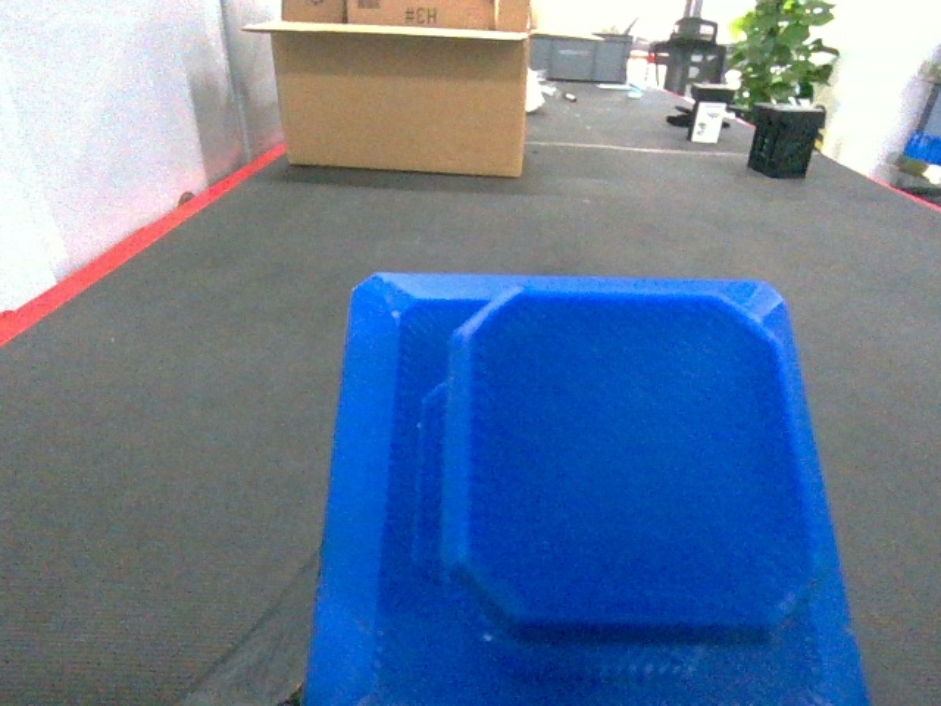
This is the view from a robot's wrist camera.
Query: How about the black box at column 785, row 128, does it exceed 0.23 metres across?
Result: nope
